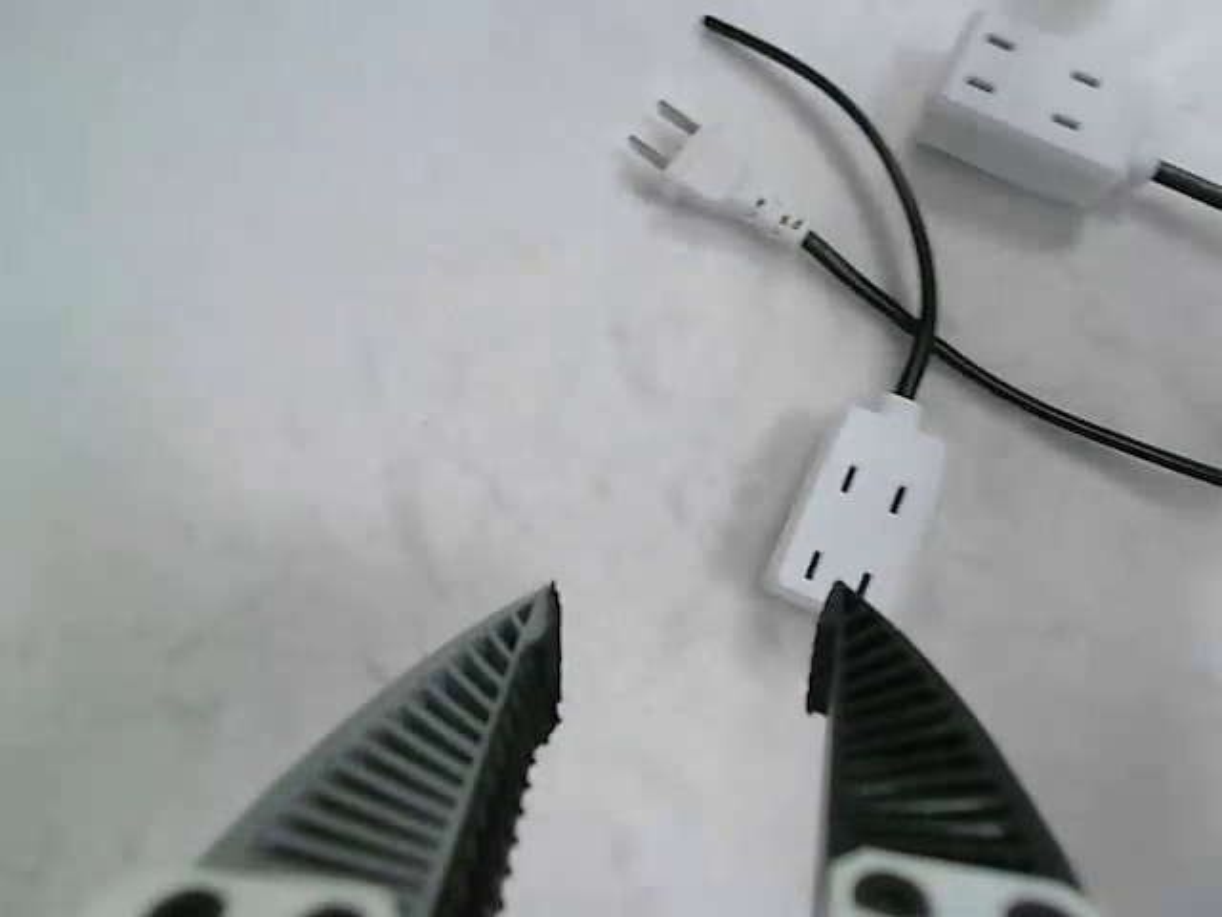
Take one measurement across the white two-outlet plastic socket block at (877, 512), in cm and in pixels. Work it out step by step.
Actual size ~ 2.7 cm
Endpoints: (802, 486), (925, 529)
Size in pixels = sqrt((925 - 802)**2 + (529 - 486)**2) = 130 px
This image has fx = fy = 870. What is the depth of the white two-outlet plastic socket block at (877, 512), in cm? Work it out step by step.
Depth = focal length * actual size / size in pixels = 870 * 2.7 / 130 = 18.1 cm
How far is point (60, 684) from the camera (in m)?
0.215
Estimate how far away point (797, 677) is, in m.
0.199
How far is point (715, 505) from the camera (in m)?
0.202
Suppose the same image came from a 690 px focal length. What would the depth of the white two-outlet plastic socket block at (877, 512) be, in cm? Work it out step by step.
Depth = focal length * actual size / size in pixels = 690 * 2.7 / 130 = 14.3 cm
